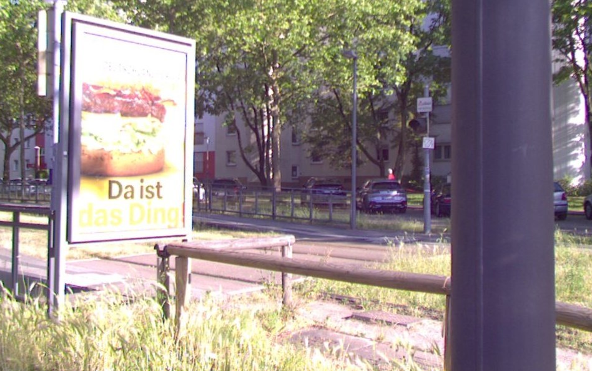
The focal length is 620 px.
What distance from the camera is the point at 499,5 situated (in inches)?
77.2

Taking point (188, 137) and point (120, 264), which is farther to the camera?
point (120, 264)

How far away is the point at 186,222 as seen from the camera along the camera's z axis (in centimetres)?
624

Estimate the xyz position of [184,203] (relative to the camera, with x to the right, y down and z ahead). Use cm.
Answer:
(-111, 17, 614)

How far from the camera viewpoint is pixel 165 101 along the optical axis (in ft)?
19.7

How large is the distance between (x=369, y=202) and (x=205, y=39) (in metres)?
9.58

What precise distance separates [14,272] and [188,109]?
174 inches

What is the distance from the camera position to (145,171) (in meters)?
5.83

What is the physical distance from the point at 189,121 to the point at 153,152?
536 millimetres

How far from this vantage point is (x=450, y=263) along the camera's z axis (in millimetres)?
8868

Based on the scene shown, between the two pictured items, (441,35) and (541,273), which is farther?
(441,35)

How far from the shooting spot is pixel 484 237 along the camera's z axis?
14.4 metres

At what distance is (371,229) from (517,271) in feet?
26.9

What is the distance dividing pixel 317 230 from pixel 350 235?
128 centimetres

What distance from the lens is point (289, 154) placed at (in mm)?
52816

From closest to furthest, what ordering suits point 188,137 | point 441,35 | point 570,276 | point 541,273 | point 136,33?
point 136,33 → point 188,137 → point 570,276 → point 541,273 → point 441,35

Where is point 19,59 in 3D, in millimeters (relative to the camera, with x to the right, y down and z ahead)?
(-13774, -6077, 30335)

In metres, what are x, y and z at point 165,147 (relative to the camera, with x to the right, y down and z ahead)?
(-1.28, -0.36, 6.04)

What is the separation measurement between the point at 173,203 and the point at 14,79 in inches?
1275

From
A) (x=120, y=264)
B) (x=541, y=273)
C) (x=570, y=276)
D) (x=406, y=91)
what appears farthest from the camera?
(x=406, y=91)

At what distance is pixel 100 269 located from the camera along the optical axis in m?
9.41

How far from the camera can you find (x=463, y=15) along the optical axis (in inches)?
81.5
